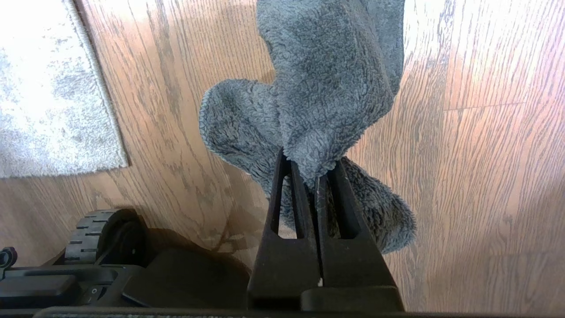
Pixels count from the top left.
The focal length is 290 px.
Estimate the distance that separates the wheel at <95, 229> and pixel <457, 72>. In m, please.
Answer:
About 0.607 m.
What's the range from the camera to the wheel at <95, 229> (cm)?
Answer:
43.8 cm.
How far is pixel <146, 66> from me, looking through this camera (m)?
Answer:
Estimated at 0.432 m.
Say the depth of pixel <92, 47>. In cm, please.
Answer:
42.3 cm from the camera.
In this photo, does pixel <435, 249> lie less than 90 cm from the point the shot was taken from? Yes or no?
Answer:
Yes
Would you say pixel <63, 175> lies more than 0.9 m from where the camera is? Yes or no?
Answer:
No
